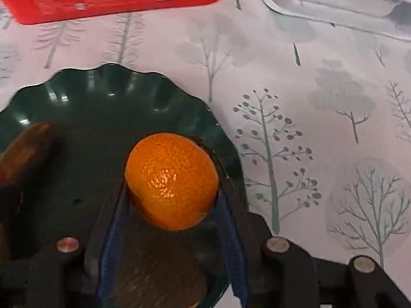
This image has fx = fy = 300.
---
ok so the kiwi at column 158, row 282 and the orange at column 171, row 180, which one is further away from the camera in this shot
The kiwi
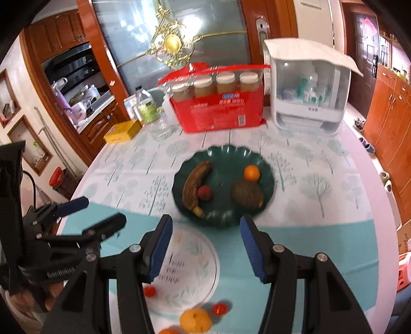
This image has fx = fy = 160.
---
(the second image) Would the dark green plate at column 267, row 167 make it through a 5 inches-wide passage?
No
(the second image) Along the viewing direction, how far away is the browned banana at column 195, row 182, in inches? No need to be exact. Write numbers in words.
Fourteen inches
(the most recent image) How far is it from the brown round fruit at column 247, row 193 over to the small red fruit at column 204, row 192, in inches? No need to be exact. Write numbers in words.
Four inches
